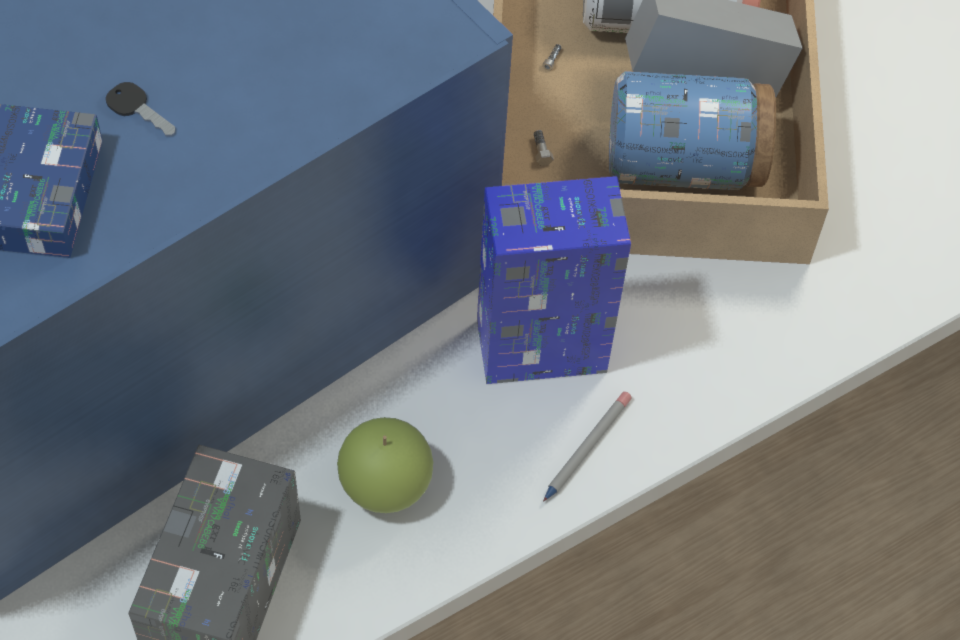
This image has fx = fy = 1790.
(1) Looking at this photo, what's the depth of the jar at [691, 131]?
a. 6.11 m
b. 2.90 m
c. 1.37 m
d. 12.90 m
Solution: c
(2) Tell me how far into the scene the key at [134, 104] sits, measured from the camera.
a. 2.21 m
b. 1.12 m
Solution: b
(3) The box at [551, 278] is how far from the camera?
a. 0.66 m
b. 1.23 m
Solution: b
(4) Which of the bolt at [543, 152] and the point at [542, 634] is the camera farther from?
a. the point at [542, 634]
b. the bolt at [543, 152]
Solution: a
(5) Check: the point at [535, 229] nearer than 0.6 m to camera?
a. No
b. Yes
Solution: a
